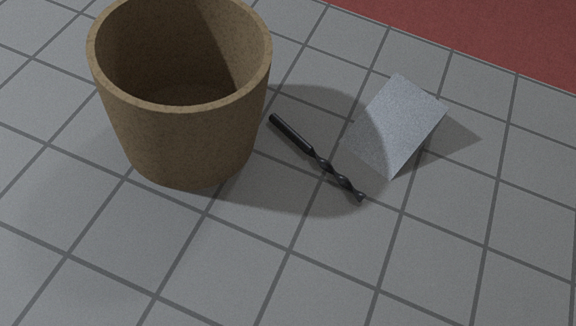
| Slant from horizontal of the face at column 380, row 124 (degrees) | 29 |
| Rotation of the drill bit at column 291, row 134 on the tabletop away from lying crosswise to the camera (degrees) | 46 |
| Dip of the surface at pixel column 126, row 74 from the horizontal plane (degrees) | 86 |
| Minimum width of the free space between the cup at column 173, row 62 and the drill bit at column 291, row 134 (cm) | 1.0 |
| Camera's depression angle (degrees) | 56 |
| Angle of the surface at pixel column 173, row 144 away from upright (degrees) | 3 |
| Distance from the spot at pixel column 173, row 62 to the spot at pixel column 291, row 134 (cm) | 8.7 |
